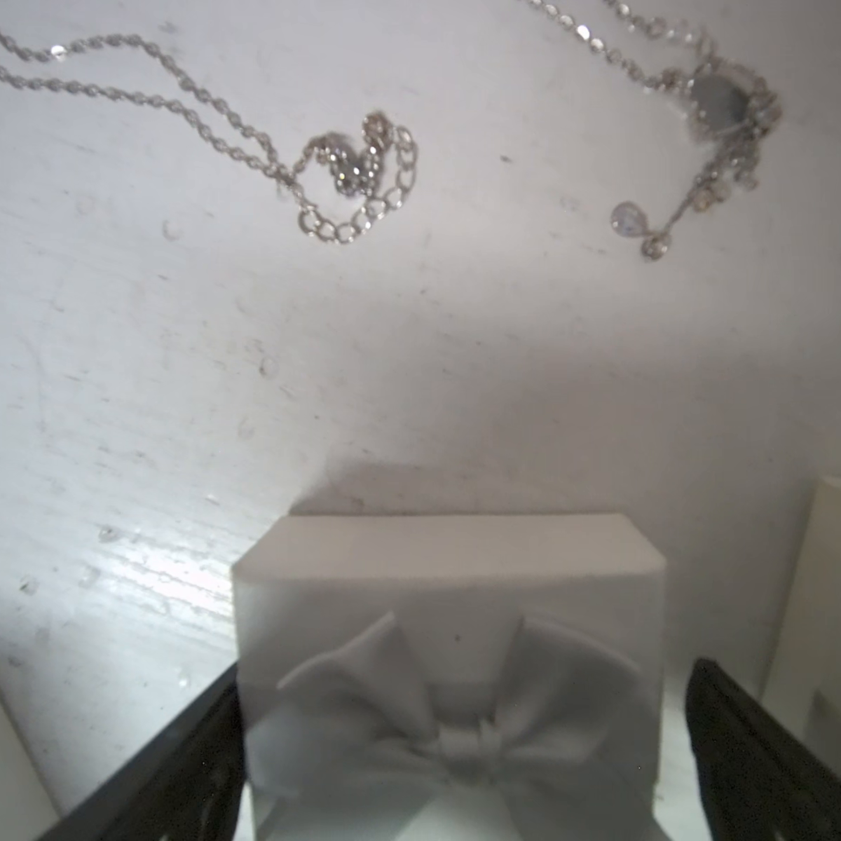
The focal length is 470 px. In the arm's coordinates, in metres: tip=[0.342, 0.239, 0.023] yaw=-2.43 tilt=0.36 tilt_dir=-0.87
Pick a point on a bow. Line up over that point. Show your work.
Bow: at (461, 729)
Spot straight below the gripper: (476, 685)
Offset right in the picture ≈ -0.002 m
Offset up in the picture ≈ 0.003 m
Picture right, in the arm's axes = (cos(yaw), sin(yaw)) = (cos(-2.43), sin(-2.43)) = (-0.757, -0.653)
Picture up, in the arm's axes = (-sin(yaw), cos(yaw)) = (0.653, -0.757)
Move = offset right * picture right + offset up * picture up = -0.002 * (-0.757, -0.653) + 0.003 * (0.653, -0.757) = (0.003, -0.001) m
Target = tip + move = (0.342, 0.239) + (0.003, -0.001) = (0.345, 0.238) m
Length of the move = sqrt(0.003^2 + (-0.001)^2) = 0.003 m
Lined up already (within 0.02 m)? 0.003 < 0.02, so yes
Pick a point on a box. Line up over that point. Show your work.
Box: at (451, 626)
Spot straight below the gripper: (476, 685)
Offset right in the picture ≈ -0.004 m
Offset up in the picture ≈ 0.020 m
Picture right, in the arm's axes = (cos(yaw), sin(yaw)) = (cos(-2.43), sin(-2.43)) = (-0.757, -0.653)
Picture up, in the arm's axes = (-sin(yaw), cos(yaw)) = (0.653, -0.757)
Move = offset right * picture right + offset up * picture up = -0.004 * (-0.757, -0.653) + 0.020 * (0.653, -0.757) = (0.016, -0.013) m
Target = tip + move = (0.342, 0.239) + (0.016, -0.013) = (0.358, 0.226) m
Length of the move = sqrt(0.016^2 + (-0.013)^2) = 0.021 m
Lined up already (within 0.02 m)? 0.021 >= 0.02, so no
